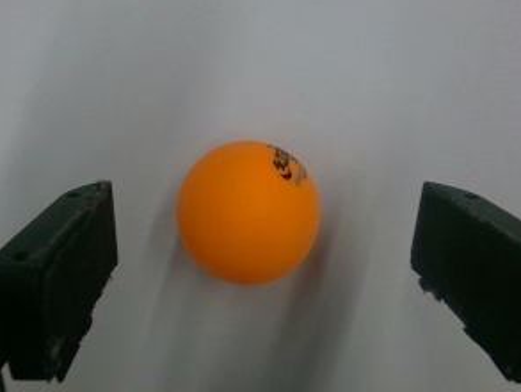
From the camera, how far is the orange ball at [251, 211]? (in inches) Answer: 3.9 in from the camera.
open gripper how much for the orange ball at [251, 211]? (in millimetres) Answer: It measures about 40 mm.
